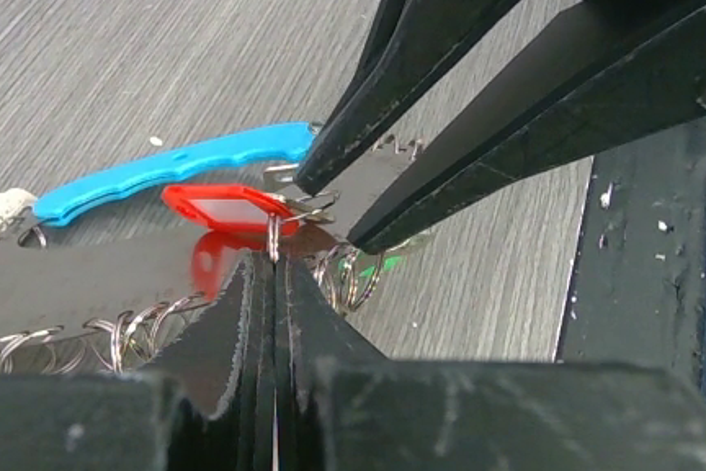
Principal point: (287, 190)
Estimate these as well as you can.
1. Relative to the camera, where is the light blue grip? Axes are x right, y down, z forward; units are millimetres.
(-3, -20, 266)
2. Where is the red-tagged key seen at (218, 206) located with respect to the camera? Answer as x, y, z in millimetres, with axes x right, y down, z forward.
(-18, 5, 171)
